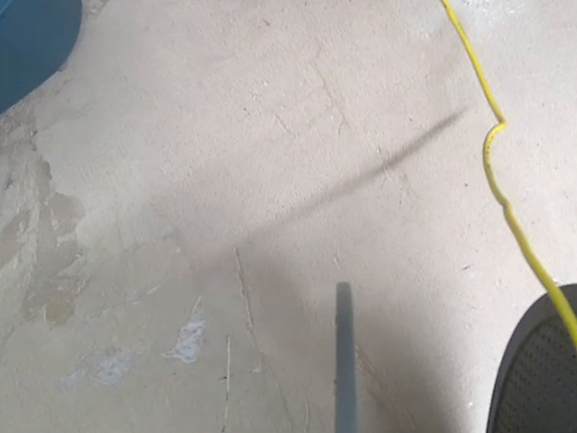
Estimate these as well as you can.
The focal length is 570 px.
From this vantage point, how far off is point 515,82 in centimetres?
27.8
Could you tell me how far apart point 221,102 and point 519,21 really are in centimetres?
15.4
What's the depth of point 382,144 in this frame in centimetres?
27.9
